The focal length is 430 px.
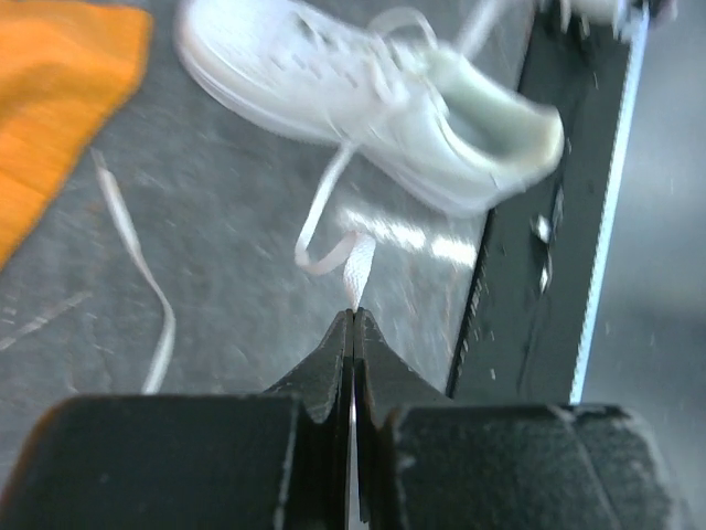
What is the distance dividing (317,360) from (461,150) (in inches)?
8.93

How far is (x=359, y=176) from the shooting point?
0.37 metres

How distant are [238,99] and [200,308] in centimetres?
15.9

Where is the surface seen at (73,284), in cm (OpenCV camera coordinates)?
(-20.7, 1.3, 31.0)

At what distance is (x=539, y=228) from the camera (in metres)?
0.40

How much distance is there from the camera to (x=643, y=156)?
0.44m

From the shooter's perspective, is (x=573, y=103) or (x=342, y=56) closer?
(x=342, y=56)

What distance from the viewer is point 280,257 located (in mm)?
347

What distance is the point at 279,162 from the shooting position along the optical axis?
1.156ft

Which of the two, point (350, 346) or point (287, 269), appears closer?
point (350, 346)

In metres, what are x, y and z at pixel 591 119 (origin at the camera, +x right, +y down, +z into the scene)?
(0.231, -0.146, 0.427)

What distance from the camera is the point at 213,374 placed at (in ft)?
1.08

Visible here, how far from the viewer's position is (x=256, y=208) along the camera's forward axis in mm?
345

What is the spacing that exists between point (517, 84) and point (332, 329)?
383 millimetres

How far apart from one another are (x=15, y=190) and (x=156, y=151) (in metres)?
0.09

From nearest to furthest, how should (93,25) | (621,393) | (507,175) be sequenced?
1. (507,175)
2. (93,25)
3. (621,393)

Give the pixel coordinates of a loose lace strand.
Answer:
(137, 248)

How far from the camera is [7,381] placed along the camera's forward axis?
0.970ft
